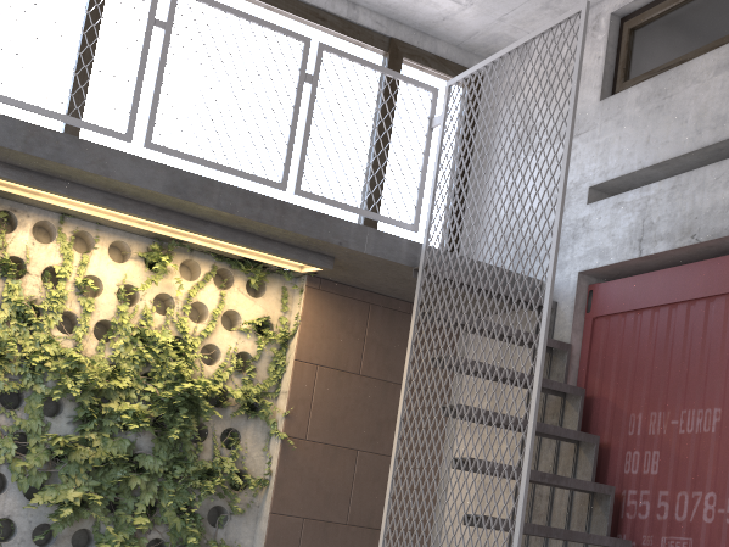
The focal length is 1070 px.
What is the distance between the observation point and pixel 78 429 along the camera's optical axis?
6.41 meters

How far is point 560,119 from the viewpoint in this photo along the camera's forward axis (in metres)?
7.32

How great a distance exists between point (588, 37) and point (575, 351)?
7.09 ft

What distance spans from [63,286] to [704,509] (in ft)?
12.9

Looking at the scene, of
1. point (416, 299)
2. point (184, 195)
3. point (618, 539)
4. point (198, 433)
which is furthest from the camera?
point (198, 433)

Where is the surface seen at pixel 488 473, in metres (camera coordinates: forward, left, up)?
(5.24, -0.62, -1.00)

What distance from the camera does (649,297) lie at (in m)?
6.17

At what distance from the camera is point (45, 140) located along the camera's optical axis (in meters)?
5.65

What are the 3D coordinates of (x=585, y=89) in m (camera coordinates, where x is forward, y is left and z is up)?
(7.14, -1.46, 1.19)

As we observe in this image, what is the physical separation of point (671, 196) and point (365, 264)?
187cm

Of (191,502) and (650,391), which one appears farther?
(191,502)

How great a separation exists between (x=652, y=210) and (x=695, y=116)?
1.85ft

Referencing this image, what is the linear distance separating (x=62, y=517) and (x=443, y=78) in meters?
4.17

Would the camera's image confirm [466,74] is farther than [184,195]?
Yes

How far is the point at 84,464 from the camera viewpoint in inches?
251

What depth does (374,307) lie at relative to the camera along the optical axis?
7.31 metres

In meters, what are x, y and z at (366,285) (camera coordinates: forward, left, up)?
(7.18, -0.02, -0.09)

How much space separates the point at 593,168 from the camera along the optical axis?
6.83m

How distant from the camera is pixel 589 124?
23.0 feet

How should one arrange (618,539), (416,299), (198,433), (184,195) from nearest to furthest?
(618,539), (184,195), (416,299), (198,433)

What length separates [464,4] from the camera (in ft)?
24.9

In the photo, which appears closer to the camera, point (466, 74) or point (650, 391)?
point (650, 391)

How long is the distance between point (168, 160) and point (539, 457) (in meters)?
3.02
